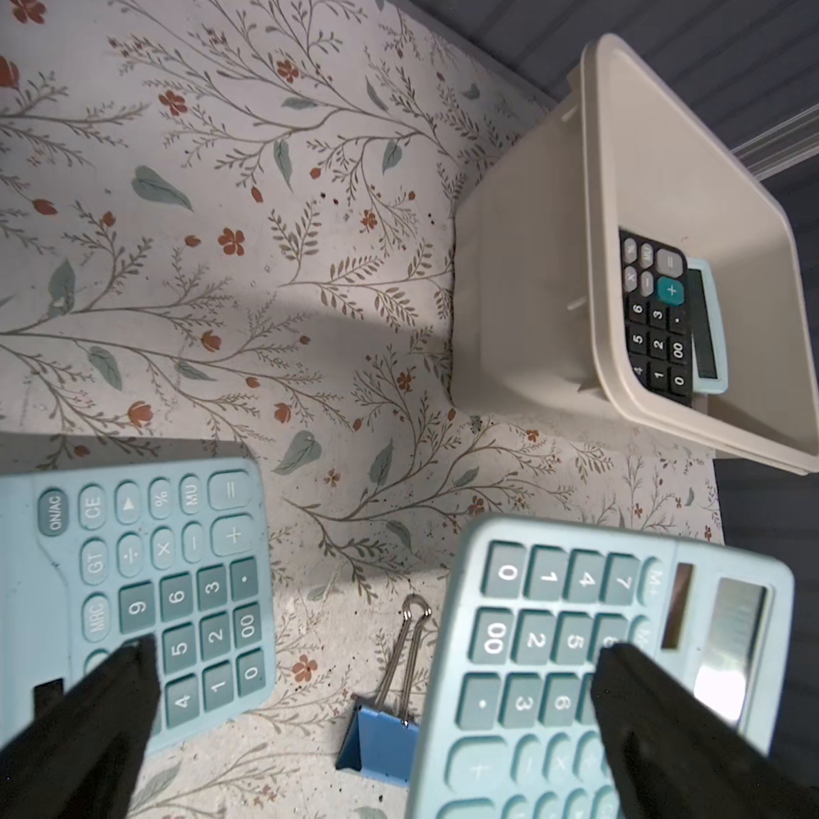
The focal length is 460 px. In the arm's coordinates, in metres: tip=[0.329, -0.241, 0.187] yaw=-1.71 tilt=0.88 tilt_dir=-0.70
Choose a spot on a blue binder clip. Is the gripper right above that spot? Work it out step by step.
Blue binder clip: pixel (380, 740)
Spot straight below the gripper: (194, 588)
Gap right in the image ≈ 0.111 m
Gap up in the image ≈ -0.084 m
Image right, in the arm's axes = (cos(yaw), sin(yaw)) = (cos(-1.71), sin(-1.71)) = (-0.139, -0.990)
Image up, in the arm's axes = (-sin(yaw), cos(yaw)) = (0.990, -0.139)
Move = gap right × image right + gap up × image up = 0.111 × (-0.139, -0.990) + (-0.084) × (0.990, -0.139) = (-0.099, -0.098) m
New position = tip + move = (0.329, -0.241) + (-0.099, -0.098) = (0.230, -0.339) m
Distance to move = √((-0.099)² + (-0.098)²) = 0.139 m
Lined up (within 0.02 m)? 0.139 ≥ 0.02, so no
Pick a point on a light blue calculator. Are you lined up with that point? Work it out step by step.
Light blue calculator: pixel (41, 567)
Spot straight below the gripper: (194, 588)
Gap right in the image ≈ -0.061 m
Gap up in the image ≈ 0.012 m
Image right, in the arm's axes = (cos(yaw), sin(yaw)) = (cos(-1.71), sin(-1.71)) = (-0.139, -0.990)
Image up, in the arm's axes = (-sin(yaw), cos(yaw)) = (0.990, -0.139)
Move = gap right × image right + gap up × image up = -0.061 × (-0.139, -0.990) + 0.012 × (0.990, -0.139) = (0.020, 0.059) m
New position = tip + move = (0.329, -0.241) + (0.020, 0.059) = (0.349, -0.182) m
Distance to move = √(0.020² + 0.059²) = 0.062 m
Lined up (within 0.02 m)? 0.062 ≥ 0.02, so no
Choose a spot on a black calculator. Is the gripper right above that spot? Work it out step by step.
Black calculator: pixel (652, 260)
Spot straight below the gripper: (194, 588)
Gap right in the image ≈ 0.278 m
Gap up in the image ≈ 0.200 m
Image right, in the arm's axes = (cos(yaw), sin(yaw)) = (cos(-1.71), sin(-1.71)) = (-0.139, -0.990)
Image up, in the arm's axes = (-sin(yaw), cos(yaw)) = (0.990, -0.139)
Move = gap right × image right + gap up × image up = 0.278 × (-0.139, -0.990) + 0.200 × (0.990, -0.139) = (0.159, -0.303) m
New position = tip + move = (0.329, -0.241) + (0.159, -0.303) = (0.488, -0.544) m
Distance to move = √(0.159² + (-0.303)²) = 0.342 m
Lined up (within 0.02 m)? 0.342 ≥ 0.02, so no
